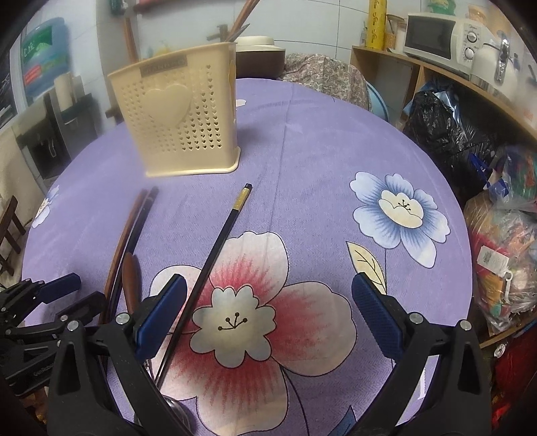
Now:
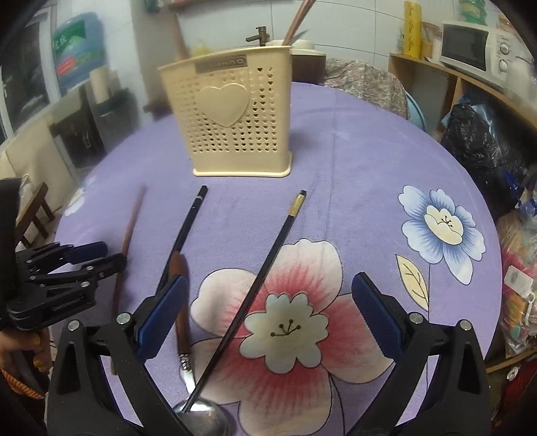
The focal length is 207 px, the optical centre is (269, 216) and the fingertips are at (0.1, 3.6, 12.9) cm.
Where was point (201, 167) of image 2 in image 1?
[152, 169]
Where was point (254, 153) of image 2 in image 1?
[200, 150]
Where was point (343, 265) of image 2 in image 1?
[288, 256]
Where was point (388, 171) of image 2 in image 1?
[341, 160]
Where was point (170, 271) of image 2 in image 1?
[123, 272]
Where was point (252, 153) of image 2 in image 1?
[198, 151]
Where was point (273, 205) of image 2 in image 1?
[219, 201]
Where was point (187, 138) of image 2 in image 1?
[137, 141]
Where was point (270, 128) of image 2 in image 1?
[212, 124]
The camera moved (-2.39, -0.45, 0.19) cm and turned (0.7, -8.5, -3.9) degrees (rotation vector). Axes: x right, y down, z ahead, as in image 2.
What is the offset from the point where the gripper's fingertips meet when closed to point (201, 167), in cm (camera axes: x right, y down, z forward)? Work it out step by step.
Match in image 1: (152, 169)
Lens distortion: too large to triangulate
Depth by eye ~ 25.9 cm
Right of the camera ~ -9.0 cm
Down from the camera ~ -6.5 cm
Offset = (right, down, depth) - fingertips = (-9.0, -6.5, 25.9) - (0.1, 3.6, 12.9) = (-9.1, -10.1, 13.0) cm
Between the fingers? no
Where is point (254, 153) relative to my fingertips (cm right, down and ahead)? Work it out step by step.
Match in image 1: (200, 150)
Lens distortion: too large to triangulate
Depth by eye ~ 23.1 cm
Right of the camera ~ -1.7 cm
Down from the camera ~ -7.3 cm
Offset = (right, down, depth) - fingertips = (-1.7, -7.3, 23.1) - (0.1, 3.6, 12.9) = (-1.8, -10.9, 10.2) cm
Between the fingers? no
